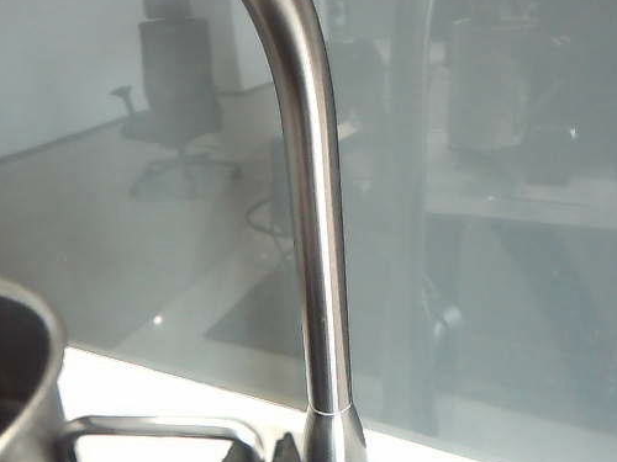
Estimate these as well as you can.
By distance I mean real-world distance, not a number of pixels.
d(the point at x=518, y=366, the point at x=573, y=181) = 118 mm
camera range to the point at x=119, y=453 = 456 mm
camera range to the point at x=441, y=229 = 311 mm
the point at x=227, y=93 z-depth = 328 mm
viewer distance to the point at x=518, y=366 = 327 mm
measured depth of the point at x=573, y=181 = 272 mm
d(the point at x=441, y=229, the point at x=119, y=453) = 325 mm
